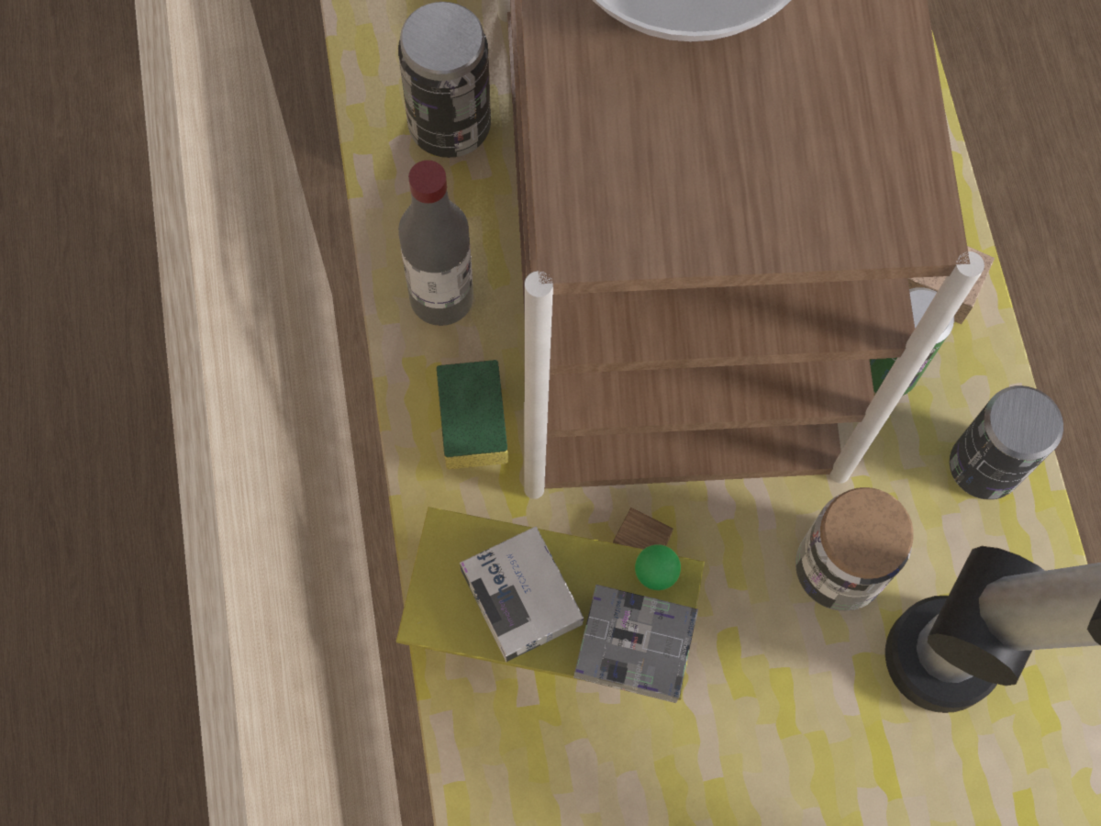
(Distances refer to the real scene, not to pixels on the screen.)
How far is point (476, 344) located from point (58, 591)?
1.094m

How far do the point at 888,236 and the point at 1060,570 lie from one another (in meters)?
0.281

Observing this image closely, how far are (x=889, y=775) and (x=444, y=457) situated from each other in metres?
0.473

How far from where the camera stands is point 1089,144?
2.549 metres

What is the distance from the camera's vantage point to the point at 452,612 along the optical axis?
126.7cm

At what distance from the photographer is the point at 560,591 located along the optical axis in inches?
49.08

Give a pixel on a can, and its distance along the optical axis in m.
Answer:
(1006, 442), 1.292 m

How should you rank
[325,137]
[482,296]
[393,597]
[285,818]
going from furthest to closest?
[325,137] → [393,597] → [482,296] → [285,818]

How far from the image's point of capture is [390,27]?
5.122 ft

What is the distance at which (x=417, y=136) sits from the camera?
4.890 ft

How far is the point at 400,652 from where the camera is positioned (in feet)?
7.368

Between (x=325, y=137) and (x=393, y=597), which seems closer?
(x=393, y=597)

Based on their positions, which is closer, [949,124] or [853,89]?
[853,89]

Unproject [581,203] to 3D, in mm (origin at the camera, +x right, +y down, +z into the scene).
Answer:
(20, -135, 1007)

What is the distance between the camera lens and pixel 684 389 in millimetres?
1265

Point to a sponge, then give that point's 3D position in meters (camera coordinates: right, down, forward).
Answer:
(472,414), at (-0.069, 0.001, 1.379)

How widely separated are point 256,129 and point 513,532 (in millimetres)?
520

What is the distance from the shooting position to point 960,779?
1.318 meters

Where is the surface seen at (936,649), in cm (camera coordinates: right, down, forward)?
(29.8, 18.2, 120.8)
